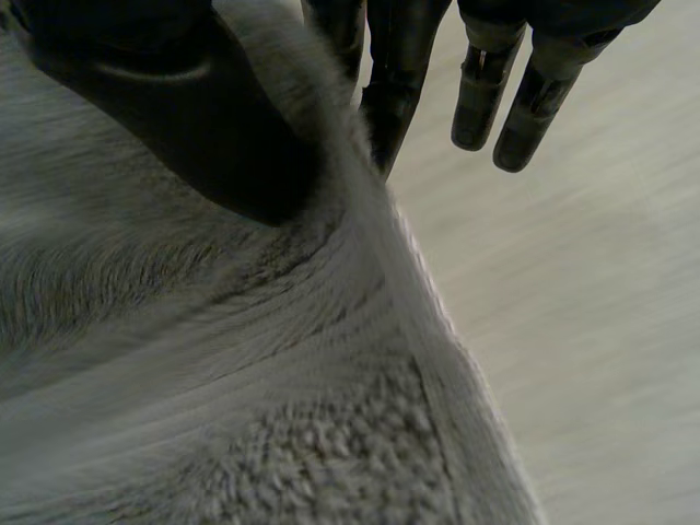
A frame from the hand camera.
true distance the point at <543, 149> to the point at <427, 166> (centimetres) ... 13.9
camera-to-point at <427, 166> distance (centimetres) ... 54.7
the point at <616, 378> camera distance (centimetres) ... 47.8
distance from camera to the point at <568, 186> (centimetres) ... 50.6
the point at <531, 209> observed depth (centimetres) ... 51.4
